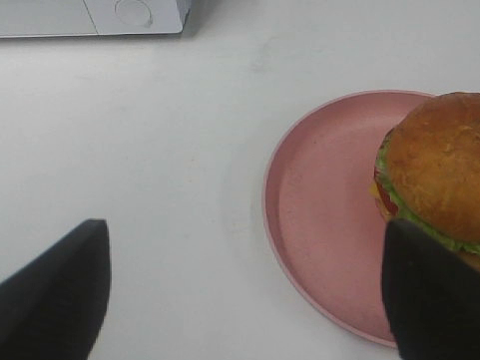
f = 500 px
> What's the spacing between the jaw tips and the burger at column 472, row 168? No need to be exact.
Approx. 22 centimetres.
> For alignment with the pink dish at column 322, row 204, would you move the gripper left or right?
Right.
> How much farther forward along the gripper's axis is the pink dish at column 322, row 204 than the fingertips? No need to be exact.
Approx. 24 centimetres.
